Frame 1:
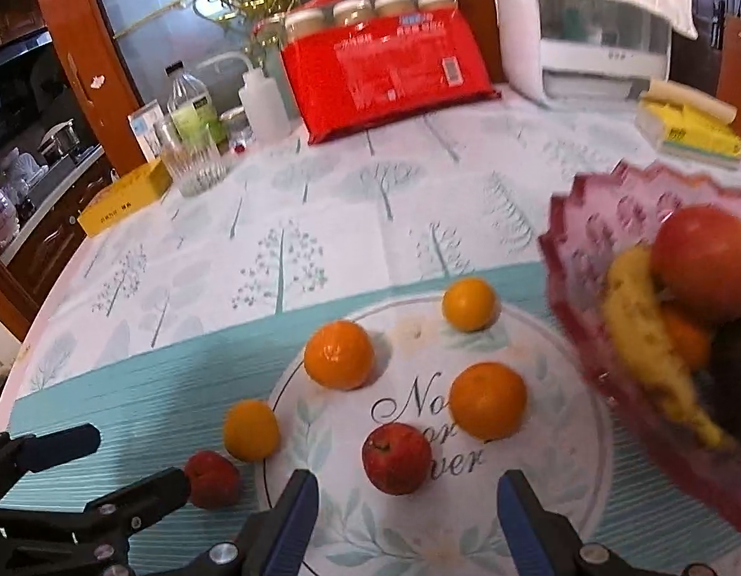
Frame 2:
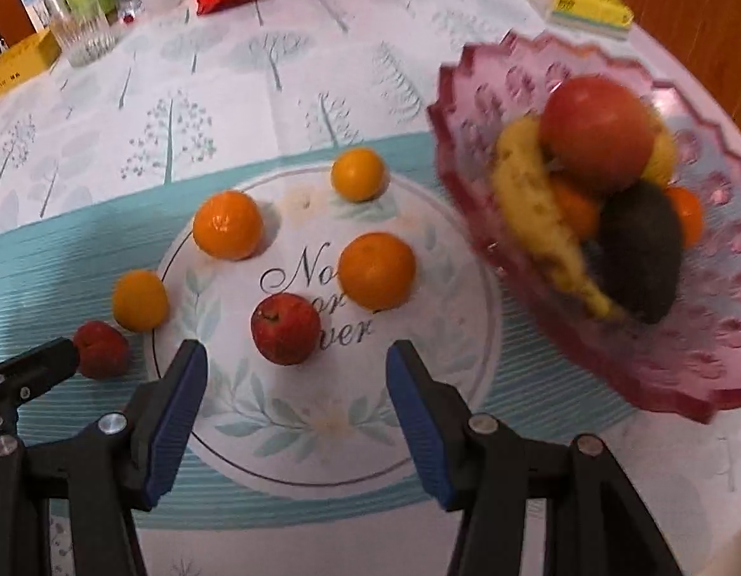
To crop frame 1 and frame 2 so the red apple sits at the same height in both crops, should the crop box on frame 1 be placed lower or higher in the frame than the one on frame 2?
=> lower
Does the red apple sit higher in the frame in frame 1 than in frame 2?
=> no
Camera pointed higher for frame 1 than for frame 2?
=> yes
